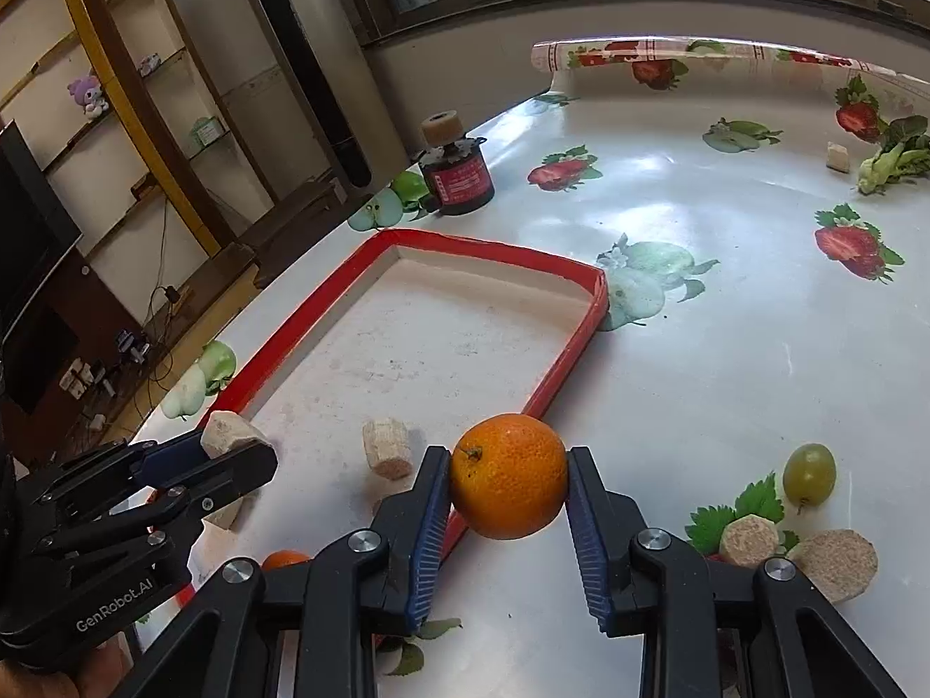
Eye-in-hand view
If the picture were mirrored horizontally, on which side of the orange at 507,464 would the green grape at 810,467 show up, right or left?
A: right
B: left
Answer:
B: left
To push the green grape at 810,467 closer to the orange at 507,464, which way in the camera image should the gripper shove it, left or right?
A: left
B: right
Answer:
A: left
